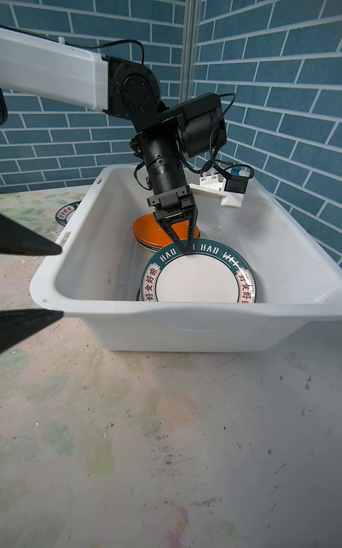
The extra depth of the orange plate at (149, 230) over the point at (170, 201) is 17.7 cm.
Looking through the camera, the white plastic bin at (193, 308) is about 17.9 cm away.
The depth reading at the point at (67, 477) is 20.2 cm.
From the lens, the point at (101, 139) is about 71.0 cm away.
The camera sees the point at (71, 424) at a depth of 23.2 cm.
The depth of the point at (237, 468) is 21.1 cm.
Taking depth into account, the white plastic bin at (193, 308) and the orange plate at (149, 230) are 33.1 cm apart.
